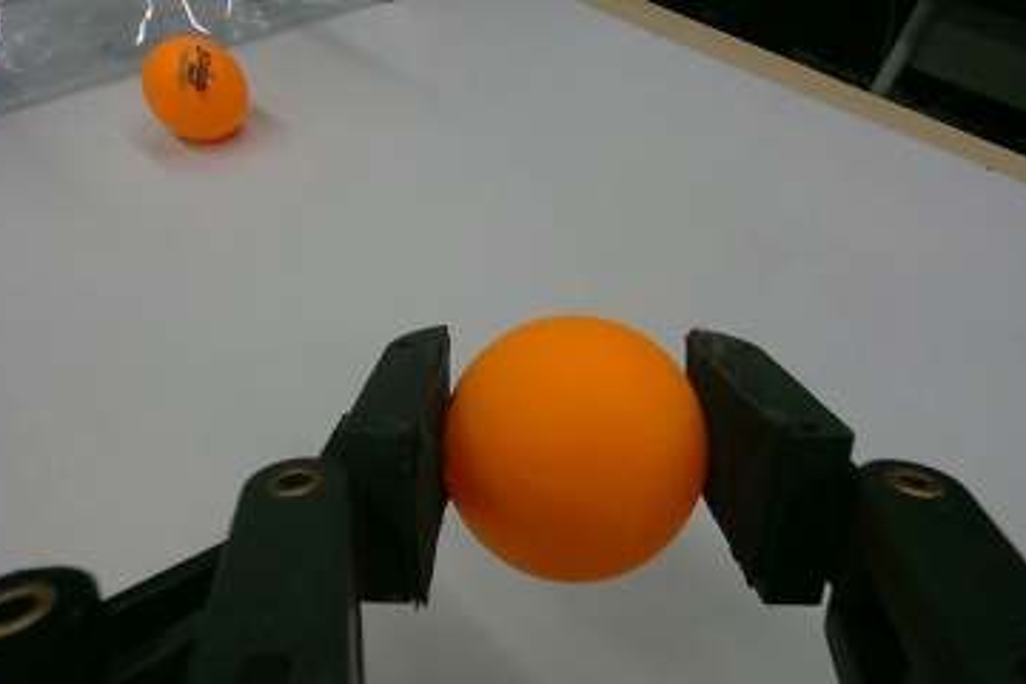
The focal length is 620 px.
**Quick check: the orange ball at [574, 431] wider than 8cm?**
nope

